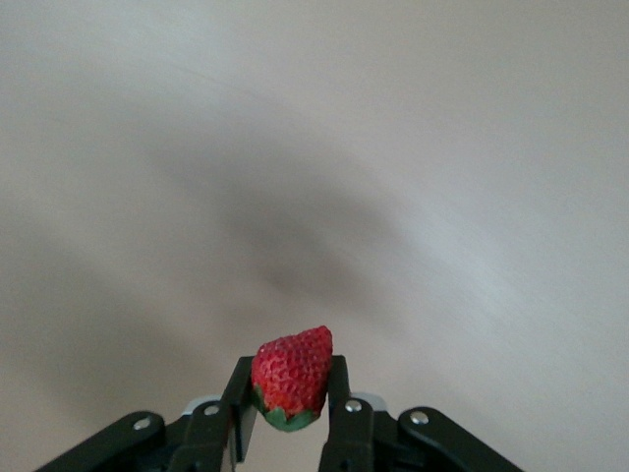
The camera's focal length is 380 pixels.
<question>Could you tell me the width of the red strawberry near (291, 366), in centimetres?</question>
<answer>2.7 cm</answer>
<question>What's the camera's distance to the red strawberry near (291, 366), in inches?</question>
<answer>5.2 in</answer>
